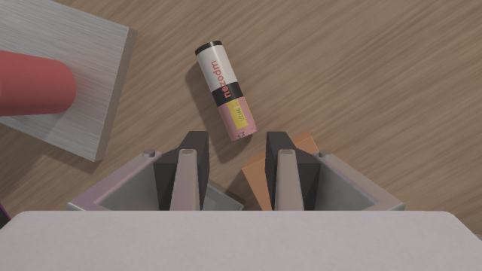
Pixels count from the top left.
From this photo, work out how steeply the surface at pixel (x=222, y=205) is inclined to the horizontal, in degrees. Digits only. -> 0
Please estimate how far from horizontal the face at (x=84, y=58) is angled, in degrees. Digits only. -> 0
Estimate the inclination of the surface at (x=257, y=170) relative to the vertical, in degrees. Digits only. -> 90
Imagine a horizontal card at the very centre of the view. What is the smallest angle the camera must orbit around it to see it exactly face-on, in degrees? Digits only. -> 12
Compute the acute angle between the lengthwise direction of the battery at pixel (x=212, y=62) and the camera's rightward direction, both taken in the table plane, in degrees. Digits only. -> 67
